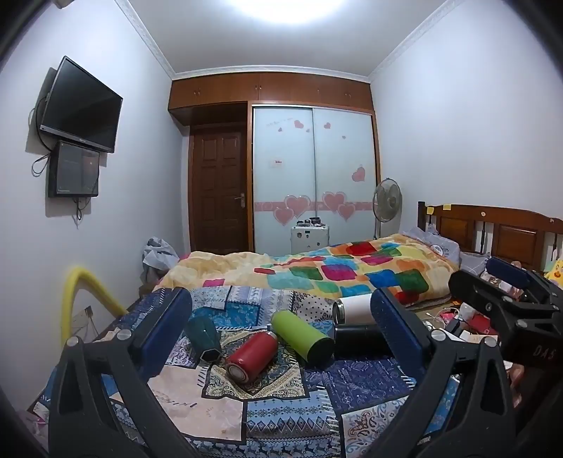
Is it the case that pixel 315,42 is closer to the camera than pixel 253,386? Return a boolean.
false
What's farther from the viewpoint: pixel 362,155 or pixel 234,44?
pixel 362,155
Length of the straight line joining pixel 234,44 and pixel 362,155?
6.3 ft
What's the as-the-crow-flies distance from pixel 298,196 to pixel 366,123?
4.2 ft
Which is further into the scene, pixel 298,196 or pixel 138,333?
pixel 298,196
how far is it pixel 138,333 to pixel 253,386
1.1 ft
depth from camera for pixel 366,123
7.6 ft
